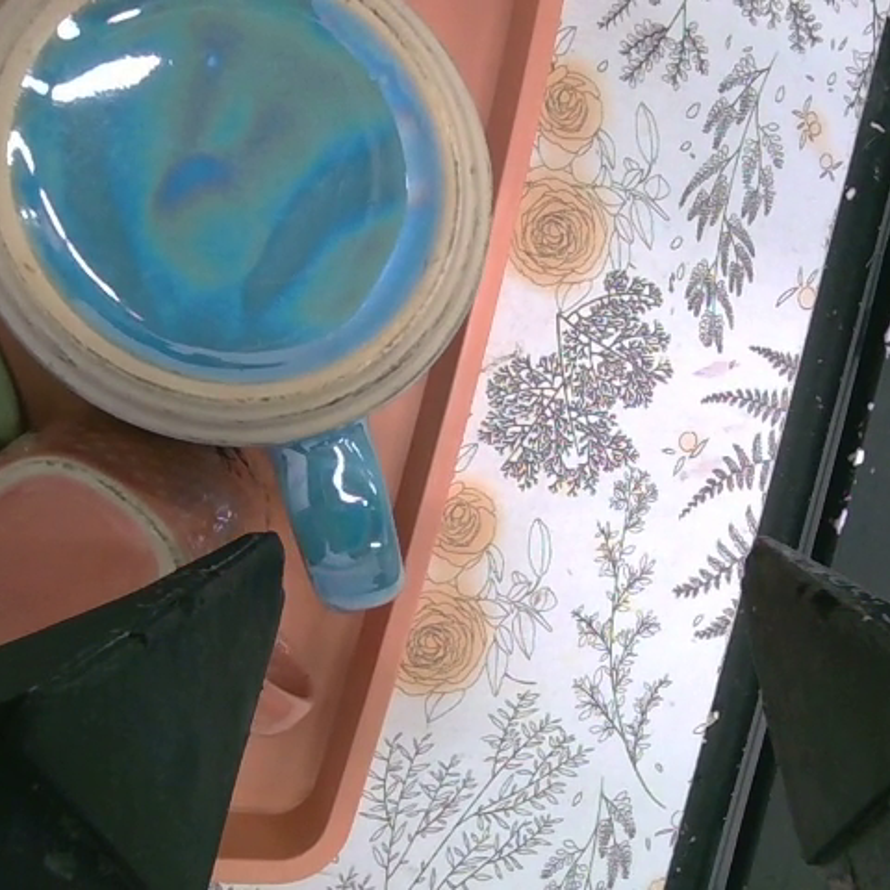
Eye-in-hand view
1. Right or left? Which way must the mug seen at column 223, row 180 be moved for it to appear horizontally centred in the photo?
Right
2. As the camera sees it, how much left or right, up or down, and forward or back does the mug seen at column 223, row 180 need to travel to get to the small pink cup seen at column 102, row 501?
1.2 inches left, 2.0 inches down, 0.8 inches forward
